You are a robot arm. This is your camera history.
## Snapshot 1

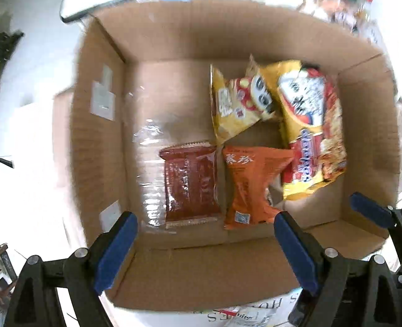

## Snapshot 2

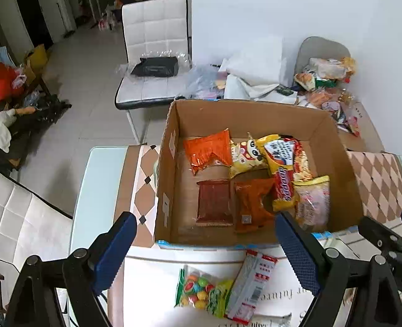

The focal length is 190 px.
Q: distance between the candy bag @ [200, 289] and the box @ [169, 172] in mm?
200

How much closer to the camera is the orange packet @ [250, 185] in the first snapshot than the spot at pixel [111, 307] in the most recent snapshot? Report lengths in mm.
58

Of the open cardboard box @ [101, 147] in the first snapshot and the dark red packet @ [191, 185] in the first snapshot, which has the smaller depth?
open cardboard box

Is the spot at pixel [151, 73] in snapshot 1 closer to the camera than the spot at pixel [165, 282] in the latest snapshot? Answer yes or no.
Yes

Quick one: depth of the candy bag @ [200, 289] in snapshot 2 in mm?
254

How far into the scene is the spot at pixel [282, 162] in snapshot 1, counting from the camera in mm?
191

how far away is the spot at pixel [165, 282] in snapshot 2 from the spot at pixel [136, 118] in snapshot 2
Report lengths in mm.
1253

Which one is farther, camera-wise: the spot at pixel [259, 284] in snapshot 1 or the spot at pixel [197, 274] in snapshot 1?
spot at pixel [197, 274] in snapshot 1

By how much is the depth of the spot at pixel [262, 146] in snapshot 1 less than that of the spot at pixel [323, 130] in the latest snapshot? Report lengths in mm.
124

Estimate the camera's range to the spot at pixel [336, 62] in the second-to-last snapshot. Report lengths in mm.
182

